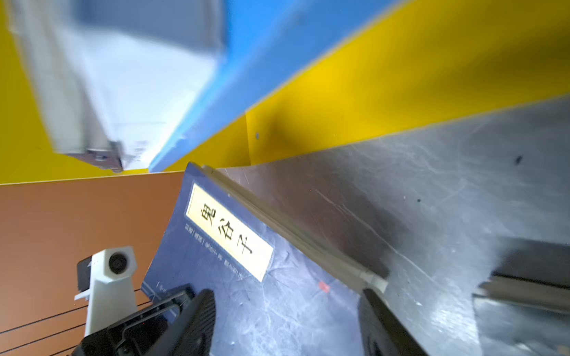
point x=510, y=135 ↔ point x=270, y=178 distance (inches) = 9.8
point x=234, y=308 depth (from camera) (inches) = 7.4
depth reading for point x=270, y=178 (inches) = 12.7
